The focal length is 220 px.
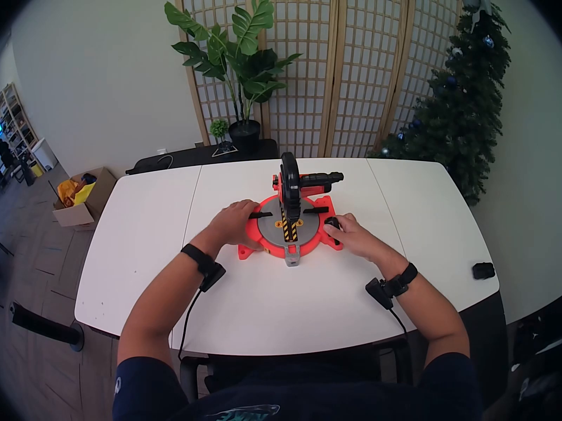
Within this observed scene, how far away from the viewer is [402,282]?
1.076 ft

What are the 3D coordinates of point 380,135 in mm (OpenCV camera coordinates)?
(682, -519, 1300)

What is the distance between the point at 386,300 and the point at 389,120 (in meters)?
1.27

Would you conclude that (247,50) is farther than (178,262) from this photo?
Yes

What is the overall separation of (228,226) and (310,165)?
38.0 cm

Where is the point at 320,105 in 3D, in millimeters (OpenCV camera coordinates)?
(231, -622, 1155)

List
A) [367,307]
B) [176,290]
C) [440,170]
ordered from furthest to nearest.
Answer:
1. [440,170]
2. [367,307]
3. [176,290]

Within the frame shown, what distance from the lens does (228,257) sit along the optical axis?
51.9 cm

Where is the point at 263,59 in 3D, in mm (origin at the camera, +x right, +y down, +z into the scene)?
(-88, -779, 904)

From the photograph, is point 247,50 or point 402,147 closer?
point 247,50

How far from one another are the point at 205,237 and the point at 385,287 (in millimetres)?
361

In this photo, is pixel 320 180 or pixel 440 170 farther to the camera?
pixel 440 170

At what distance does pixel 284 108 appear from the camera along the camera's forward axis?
45.61 inches

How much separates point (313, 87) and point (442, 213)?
92.6cm

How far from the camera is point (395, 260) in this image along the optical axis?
34.3 centimetres

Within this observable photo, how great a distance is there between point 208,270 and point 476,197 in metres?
1.43

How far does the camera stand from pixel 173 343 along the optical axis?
373 mm

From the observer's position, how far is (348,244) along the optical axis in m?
0.40

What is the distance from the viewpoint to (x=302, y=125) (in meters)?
1.26

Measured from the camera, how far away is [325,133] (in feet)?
4.27

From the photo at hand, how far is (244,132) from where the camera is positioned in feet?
3.71

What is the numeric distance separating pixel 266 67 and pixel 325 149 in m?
0.68

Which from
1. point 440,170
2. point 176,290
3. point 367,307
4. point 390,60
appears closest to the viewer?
point 176,290
